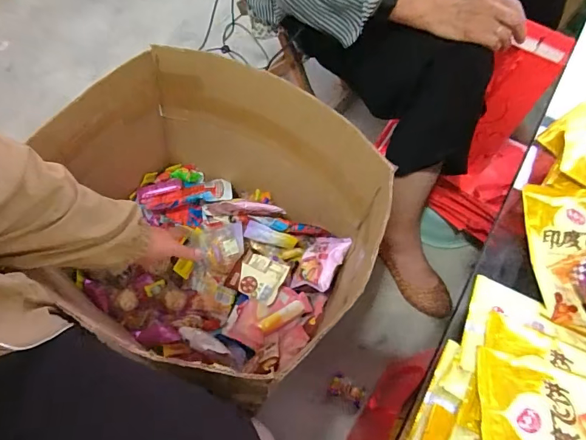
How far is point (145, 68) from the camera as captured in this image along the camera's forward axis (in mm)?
624

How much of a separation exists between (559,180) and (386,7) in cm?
34.1

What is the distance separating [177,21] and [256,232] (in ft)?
3.025

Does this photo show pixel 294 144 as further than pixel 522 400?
Yes

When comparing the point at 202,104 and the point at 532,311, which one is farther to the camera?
the point at 202,104

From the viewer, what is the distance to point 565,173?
0.492 m

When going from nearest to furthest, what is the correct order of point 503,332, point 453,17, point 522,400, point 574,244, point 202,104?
point 522,400 < point 503,332 < point 574,244 < point 453,17 < point 202,104

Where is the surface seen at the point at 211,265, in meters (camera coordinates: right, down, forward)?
(-0.160, 0.087, 0.758)

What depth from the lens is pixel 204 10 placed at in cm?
130.5

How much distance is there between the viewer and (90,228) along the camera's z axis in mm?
443

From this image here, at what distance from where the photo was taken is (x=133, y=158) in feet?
2.522

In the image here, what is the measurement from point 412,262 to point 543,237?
1.482 feet

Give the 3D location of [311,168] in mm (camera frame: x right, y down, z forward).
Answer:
(31, -95, 737)

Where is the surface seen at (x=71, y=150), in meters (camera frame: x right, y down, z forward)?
(-0.370, -0.116, 0.630)

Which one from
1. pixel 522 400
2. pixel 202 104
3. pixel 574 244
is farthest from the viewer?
pixel 202 104

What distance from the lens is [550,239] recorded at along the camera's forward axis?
0.459 metres

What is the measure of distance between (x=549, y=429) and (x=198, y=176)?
71.9 centimetres

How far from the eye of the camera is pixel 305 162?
2.421 feet

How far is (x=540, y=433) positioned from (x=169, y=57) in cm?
64.1

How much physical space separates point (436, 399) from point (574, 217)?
10.15 inches

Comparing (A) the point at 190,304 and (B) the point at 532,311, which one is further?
(A) the point at 190,304

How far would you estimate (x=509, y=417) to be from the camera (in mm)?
341

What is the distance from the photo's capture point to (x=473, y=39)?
2.022 ft
